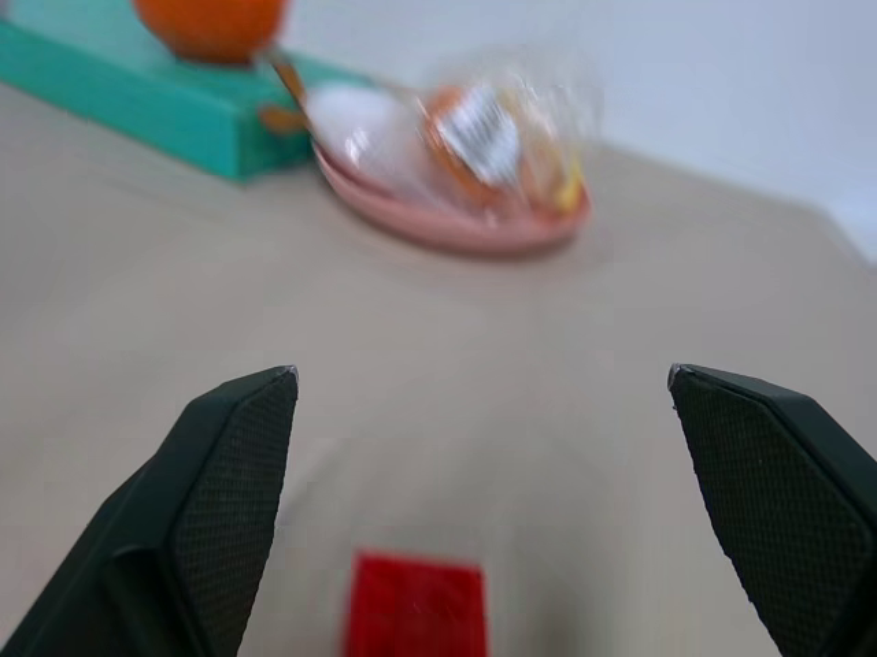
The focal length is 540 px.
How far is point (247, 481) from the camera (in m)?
0.075
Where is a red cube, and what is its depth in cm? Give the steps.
Location: (415, 609)
Edge pixels: (350, 604), (484, 604)
Size in pixels = 484 − 350 = 134 px
Real size ≈ 3.0 cm
Depth = focal length × real size ÷ size in pixels = 540 × 3.0 ÷ 134 = 12.1 cm
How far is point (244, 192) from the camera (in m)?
0.318
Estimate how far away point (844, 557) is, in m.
0.060
